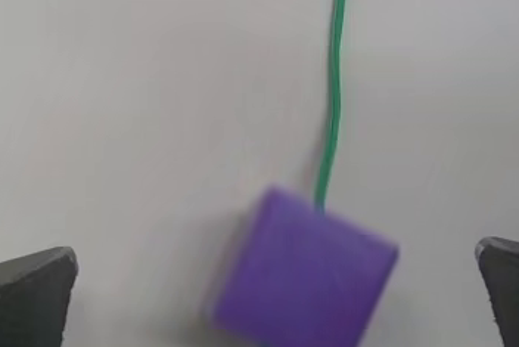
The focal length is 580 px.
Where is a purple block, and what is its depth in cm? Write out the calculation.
Location: (305, 284)
Endpoints: (241, 254), (371, 312)
Size in the image = √((371 − 241)² + (312 − 254)²) = 142 px
Real size ≈ 2.4 cm
Distance from the camera = focal length × real size / size in the image = 580 × 2.4 / 142 = 9.8 cm
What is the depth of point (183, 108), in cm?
12.7
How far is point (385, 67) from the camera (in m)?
0.132
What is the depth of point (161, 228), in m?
0.121
